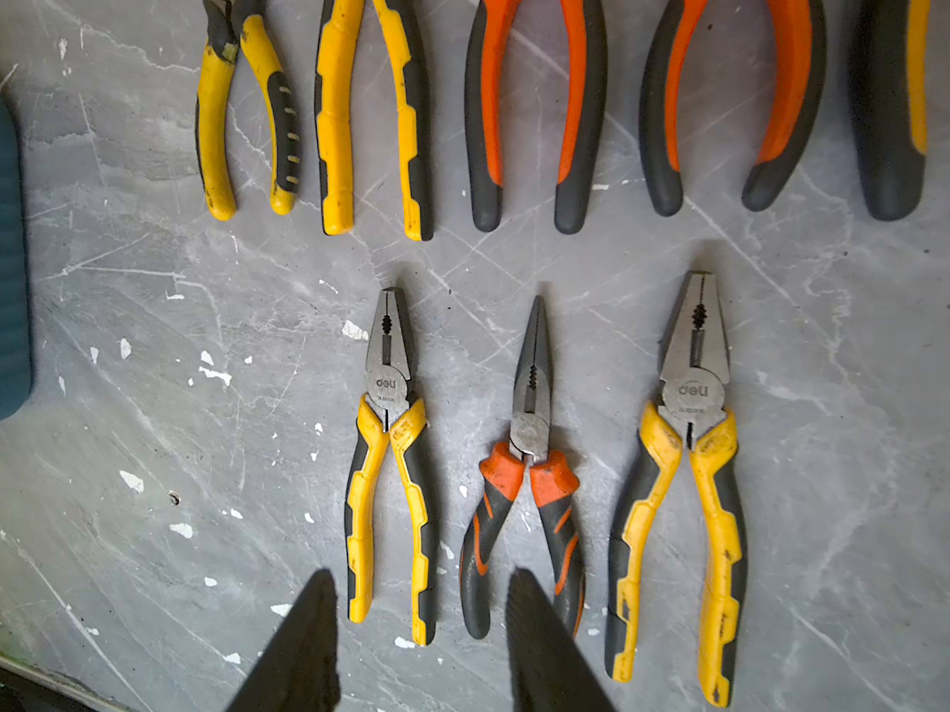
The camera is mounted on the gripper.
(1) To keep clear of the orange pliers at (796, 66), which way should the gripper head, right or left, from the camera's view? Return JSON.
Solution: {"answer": "left"}
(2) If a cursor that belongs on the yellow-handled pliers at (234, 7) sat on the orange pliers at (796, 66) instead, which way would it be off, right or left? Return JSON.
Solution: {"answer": "right"}
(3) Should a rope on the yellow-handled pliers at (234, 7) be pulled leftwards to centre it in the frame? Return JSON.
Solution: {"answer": "no"}
